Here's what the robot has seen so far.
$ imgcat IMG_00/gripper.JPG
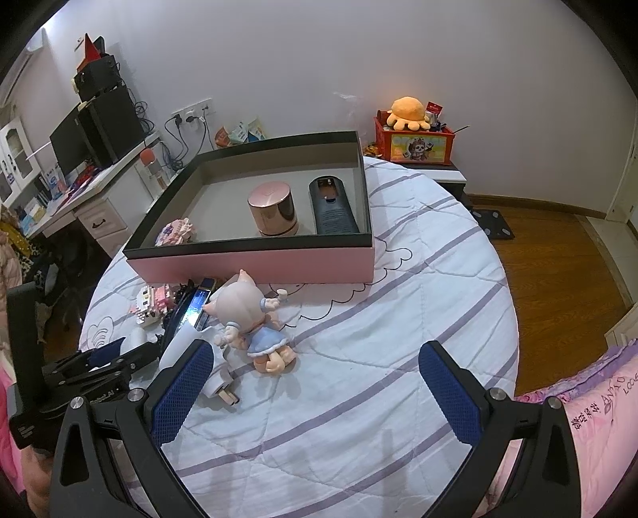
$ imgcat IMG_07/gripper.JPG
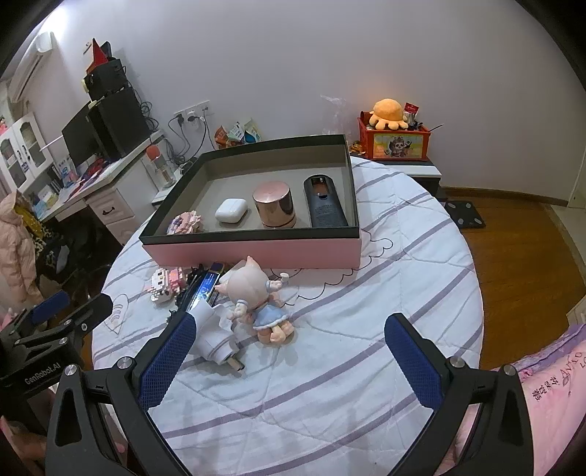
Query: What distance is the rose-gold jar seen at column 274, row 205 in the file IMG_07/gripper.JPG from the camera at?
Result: Roughly 26.0 centimetres
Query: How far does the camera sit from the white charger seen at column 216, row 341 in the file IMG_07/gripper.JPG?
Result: Roughly 18.2 centimetres
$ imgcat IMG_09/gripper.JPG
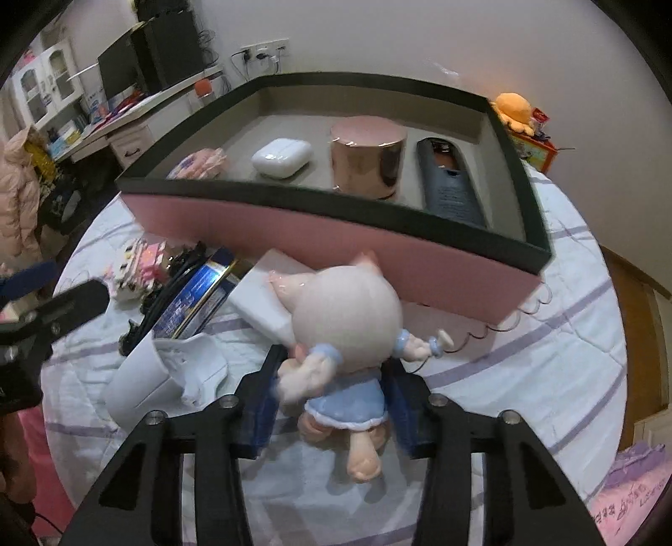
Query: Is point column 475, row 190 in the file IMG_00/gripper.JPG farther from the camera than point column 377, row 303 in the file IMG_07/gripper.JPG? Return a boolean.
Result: True
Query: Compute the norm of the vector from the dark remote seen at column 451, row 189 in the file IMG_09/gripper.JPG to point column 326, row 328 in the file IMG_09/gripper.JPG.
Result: Roughly 13.7 centimetres
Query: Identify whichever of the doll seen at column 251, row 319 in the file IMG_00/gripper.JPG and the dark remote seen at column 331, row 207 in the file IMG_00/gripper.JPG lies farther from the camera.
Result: The dark remote
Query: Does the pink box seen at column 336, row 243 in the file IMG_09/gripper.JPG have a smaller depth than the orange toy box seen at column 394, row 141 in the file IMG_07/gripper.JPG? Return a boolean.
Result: True
